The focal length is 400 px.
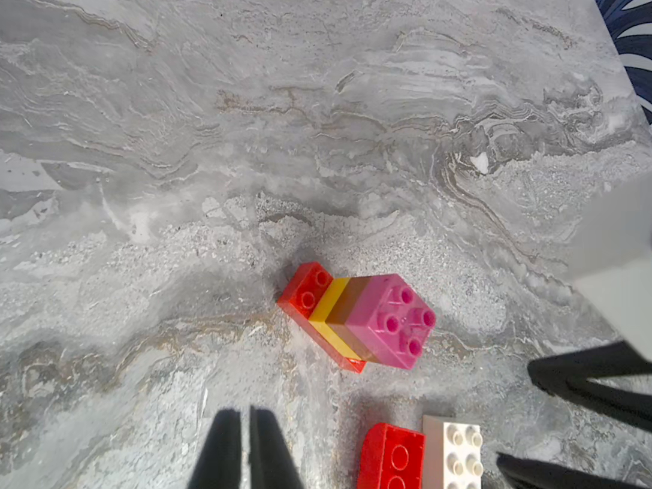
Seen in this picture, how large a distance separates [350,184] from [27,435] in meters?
0.242

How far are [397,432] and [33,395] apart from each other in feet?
0.693

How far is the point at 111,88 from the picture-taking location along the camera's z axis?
21.7cm

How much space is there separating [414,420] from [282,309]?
0.123 m

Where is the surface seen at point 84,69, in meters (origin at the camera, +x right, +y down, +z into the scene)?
(-0.144, -0.098, 0.210)

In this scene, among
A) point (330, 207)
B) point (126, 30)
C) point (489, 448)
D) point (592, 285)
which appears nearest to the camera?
point (592, 285)

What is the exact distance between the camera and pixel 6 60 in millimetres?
187

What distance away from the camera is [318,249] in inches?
11.10

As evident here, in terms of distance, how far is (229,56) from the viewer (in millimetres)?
263

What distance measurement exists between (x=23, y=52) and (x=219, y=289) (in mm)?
172

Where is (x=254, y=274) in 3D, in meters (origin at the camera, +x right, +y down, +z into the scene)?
(-0.047, 0.017, 0.254)

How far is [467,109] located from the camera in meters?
0.383

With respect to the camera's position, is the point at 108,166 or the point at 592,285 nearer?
the point at 592,285

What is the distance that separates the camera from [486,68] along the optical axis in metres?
0.405

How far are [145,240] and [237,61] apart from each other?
0.439ft

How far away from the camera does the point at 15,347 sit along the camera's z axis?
0.180 metres

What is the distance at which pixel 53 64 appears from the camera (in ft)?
0.659

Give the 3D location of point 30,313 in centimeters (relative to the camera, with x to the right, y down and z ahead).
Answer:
(-15.2, 3.4, 18.5)

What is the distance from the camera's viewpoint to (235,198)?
0.830 feet

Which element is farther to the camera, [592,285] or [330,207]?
[330,207]

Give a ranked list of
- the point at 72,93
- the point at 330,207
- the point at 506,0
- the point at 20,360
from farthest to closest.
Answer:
the point at 506,0
the point at 330,207
the point at 72,93
the point at 20,360

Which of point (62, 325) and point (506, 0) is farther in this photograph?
point (506, 0)

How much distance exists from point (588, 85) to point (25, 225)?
0.559m
